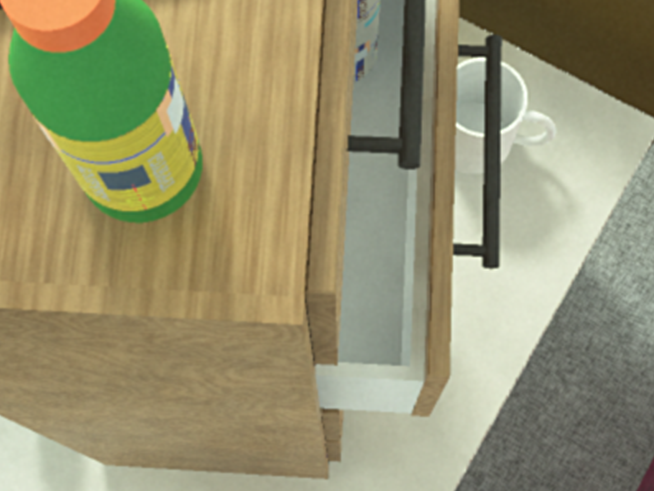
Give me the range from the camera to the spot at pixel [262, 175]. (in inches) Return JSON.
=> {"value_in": 17.1}
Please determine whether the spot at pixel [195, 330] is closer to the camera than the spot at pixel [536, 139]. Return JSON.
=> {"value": true}
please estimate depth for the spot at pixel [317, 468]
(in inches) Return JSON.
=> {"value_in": 38.3}
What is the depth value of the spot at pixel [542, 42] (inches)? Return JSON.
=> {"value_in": 51.0}
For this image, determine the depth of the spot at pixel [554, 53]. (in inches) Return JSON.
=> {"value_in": 51.4}
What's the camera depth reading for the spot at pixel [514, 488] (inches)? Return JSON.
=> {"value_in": 69.6}
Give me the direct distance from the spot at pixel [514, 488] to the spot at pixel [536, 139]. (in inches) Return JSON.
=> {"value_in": 31.9}
